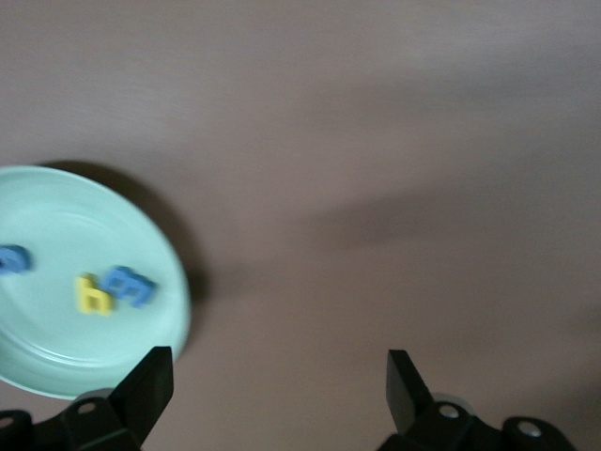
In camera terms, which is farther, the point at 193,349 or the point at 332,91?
the point at 193,349

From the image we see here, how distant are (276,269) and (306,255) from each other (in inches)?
1.09

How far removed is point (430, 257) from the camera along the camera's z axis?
0.300 m

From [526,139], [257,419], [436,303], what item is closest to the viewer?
[526,139]

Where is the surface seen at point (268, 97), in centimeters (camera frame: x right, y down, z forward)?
(-2.5, -9.5, 26.0)

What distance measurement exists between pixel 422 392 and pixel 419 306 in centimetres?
20.7

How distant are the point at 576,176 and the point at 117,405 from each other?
13.07 inches

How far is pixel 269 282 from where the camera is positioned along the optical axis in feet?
1.000

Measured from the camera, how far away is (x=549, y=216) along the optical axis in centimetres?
29.0

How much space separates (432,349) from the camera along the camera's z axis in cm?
32.8

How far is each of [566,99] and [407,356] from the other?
0.242 m

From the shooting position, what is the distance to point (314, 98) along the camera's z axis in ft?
0.856

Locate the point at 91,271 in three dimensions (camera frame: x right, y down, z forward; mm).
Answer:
(-173, 34, 295)

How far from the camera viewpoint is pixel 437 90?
260mm

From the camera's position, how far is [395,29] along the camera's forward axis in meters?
0.248

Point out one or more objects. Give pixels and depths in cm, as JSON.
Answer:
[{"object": "green plate", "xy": [56, 235], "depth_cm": 28.5}]

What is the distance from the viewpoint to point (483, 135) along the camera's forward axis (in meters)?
0.270
